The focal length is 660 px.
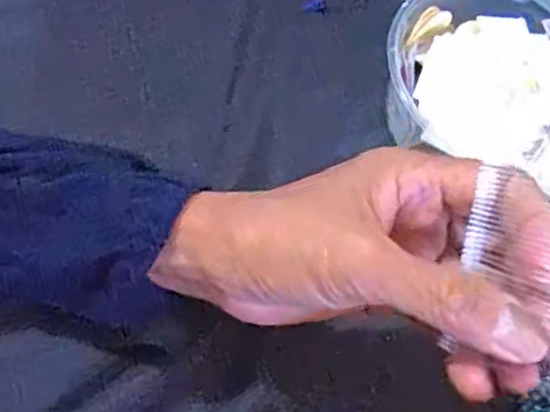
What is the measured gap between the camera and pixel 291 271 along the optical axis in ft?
0.797

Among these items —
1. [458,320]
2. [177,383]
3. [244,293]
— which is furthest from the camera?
[177,383]

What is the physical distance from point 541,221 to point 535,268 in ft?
0.054

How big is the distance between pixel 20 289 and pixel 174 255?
0.320ft

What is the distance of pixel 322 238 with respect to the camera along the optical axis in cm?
24.1

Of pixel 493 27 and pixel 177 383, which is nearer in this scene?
pixel 177 383

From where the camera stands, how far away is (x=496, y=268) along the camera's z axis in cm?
24.5

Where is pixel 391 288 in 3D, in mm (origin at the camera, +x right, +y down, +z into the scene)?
(37, 26, 234)

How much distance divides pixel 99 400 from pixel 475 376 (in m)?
0.164

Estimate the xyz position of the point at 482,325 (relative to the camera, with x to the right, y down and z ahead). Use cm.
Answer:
(6.4, 3.7, 23.1)

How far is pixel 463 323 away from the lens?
23.2cm

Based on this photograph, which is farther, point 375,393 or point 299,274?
point 375,393

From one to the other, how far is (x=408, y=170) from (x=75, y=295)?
167 millimetres

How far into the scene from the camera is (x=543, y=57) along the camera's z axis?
0.401 m

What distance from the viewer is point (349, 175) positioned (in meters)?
0.260

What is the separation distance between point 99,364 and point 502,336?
179 millimetres

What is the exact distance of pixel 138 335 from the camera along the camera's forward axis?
32.2cm

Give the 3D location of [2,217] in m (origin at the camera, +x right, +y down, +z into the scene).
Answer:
(-0.125, 0.006, 0.291)

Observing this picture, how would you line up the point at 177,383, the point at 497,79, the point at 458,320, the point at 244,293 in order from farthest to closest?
1. the point at 497,79
2. the point at 177,383
3. the point at 244,293
4. the point at 458,320

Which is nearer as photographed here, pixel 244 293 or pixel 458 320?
pixel 458 320

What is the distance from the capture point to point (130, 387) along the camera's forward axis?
315mm

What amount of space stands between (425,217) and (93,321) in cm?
16.3

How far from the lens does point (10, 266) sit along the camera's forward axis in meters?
0.306
